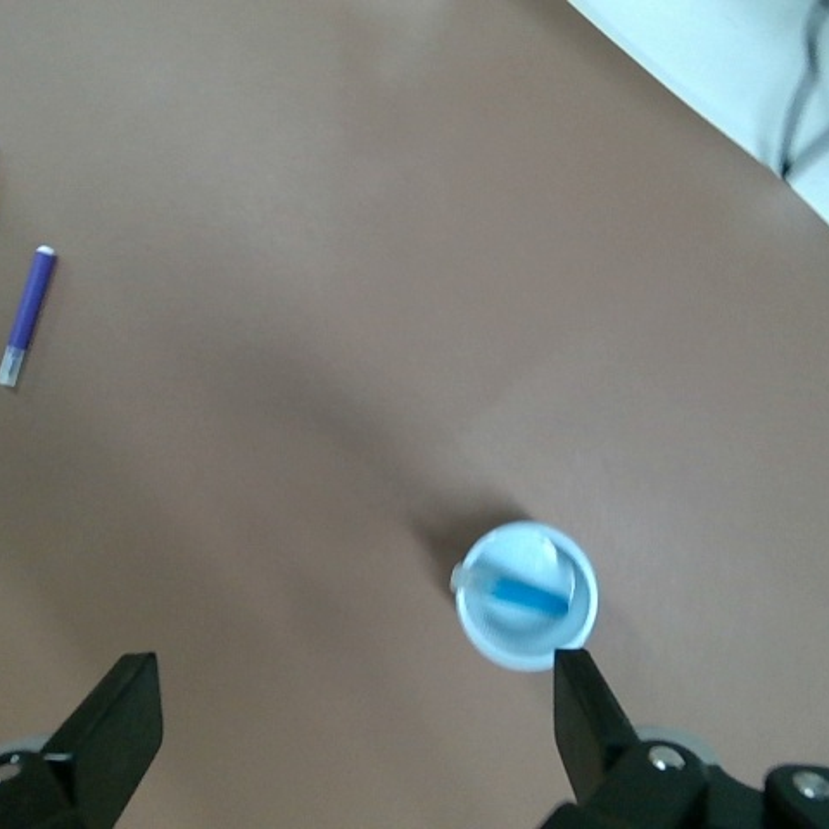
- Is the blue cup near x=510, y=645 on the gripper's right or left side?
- Easy: right.
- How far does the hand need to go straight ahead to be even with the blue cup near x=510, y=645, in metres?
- Something like 0.281 m.
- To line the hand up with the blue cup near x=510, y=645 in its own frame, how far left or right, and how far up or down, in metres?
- It's 0.088 m to the right and 0.131 m down.
